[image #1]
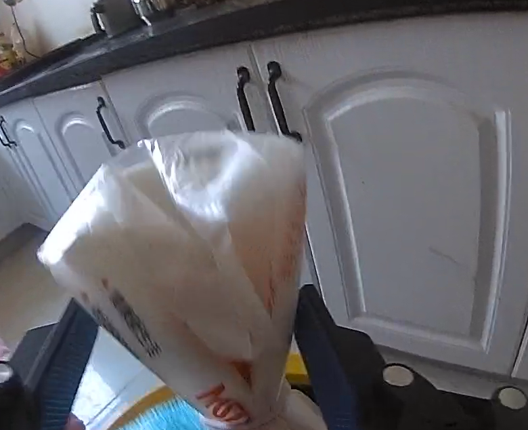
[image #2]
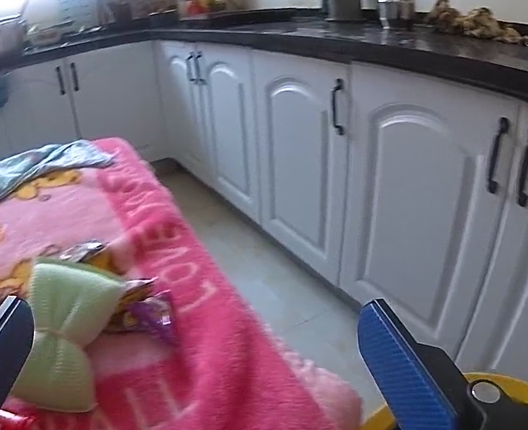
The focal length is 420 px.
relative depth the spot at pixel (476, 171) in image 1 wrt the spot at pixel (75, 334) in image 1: 373 millimeters
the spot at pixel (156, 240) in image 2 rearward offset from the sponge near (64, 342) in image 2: 199 millimeters
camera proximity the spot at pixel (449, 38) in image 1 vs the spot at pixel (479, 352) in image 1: The spot at pixel (449, 38) in image 1
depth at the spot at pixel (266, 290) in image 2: 1265 millimeters
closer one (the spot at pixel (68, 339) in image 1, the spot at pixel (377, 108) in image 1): The spot at pixel (68, 339) in image 1
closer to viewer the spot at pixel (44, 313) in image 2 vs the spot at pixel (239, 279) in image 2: The spot at pixel (44, 313) in image 2
